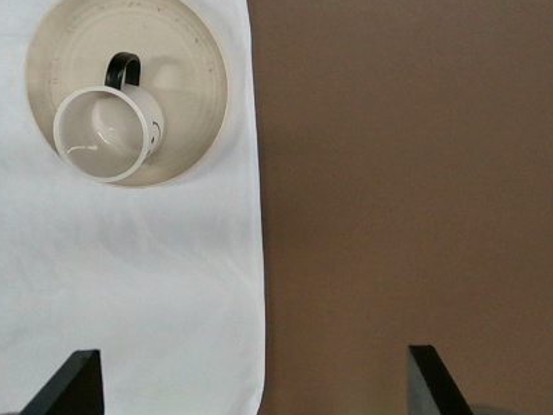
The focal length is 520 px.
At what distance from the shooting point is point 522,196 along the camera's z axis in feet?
1.937

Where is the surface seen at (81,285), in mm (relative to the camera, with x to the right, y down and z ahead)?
(-244, 97, 661)

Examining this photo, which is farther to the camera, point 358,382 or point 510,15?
point 358,382

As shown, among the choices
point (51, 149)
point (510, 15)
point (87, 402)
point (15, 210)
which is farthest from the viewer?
point (15, 210)

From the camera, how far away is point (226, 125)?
588mm

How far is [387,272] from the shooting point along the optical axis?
0.630m

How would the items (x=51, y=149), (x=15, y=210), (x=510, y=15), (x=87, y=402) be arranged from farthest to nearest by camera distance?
1. (x=15, y=210)
2. (x=51, y=149)
3. (x=510, y=15)
4. (x=87, y=402)

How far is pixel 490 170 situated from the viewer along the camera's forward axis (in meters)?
0.584

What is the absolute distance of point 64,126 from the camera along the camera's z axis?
0.518 meters

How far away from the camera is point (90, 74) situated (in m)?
0.580

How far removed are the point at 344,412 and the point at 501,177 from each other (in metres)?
0.361

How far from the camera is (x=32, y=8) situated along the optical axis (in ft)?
1.860

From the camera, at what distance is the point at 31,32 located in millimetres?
575

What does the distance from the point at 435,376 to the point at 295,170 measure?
47.8 centimetres

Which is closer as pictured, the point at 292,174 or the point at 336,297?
the point at 292,174

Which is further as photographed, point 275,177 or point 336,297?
point 336,297

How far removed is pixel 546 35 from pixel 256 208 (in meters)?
0.375

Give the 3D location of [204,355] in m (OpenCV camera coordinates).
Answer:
(-0.091, 0.187, 0.677)

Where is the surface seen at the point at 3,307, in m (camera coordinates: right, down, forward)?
(-0.349, 0.127, 0.678)

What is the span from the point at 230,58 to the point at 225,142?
95mm

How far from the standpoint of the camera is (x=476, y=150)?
0.579 meters

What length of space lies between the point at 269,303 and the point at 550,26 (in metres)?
0.451

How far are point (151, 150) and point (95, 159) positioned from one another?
0.216 feet
